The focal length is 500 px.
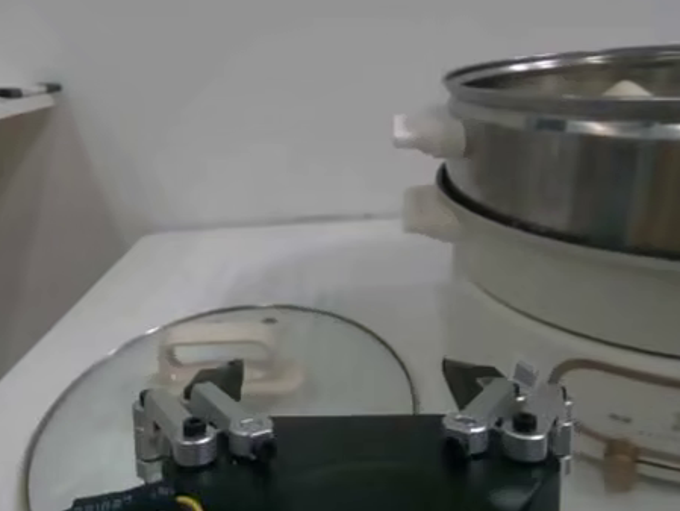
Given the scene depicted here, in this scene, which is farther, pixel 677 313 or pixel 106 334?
pixel 106 334

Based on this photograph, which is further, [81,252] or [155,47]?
[81,252]

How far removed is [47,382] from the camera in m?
0.415

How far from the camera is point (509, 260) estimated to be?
0.300 m

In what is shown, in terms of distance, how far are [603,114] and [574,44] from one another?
1.568 ft

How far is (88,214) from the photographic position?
28.29 inches

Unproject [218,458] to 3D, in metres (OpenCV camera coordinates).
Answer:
(-0.038, 0.064, 0.154)

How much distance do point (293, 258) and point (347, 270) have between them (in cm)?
7.8

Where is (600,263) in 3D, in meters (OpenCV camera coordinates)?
(0.130, 0.004, 0.254)

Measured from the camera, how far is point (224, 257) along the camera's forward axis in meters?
0.631

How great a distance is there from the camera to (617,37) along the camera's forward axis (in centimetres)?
61.9

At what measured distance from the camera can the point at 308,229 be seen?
0.696 metres

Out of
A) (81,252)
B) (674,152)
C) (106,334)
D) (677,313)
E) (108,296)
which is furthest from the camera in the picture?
(81,252)

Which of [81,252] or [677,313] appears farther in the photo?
[81,252]

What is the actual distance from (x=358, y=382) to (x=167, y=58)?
0.495 m

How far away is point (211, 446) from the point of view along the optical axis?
0.153 meters

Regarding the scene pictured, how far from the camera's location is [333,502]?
0.440 feet

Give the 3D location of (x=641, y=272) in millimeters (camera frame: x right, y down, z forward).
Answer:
(145, 8, 245)

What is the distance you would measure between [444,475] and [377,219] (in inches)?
22.86

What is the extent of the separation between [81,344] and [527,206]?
0.416 metres

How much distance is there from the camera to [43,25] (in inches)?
24.41

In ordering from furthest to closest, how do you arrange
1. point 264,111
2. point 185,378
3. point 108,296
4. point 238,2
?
point 264,111
point 238,2
point 108,296
point 185,378

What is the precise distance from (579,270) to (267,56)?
50.6 cm
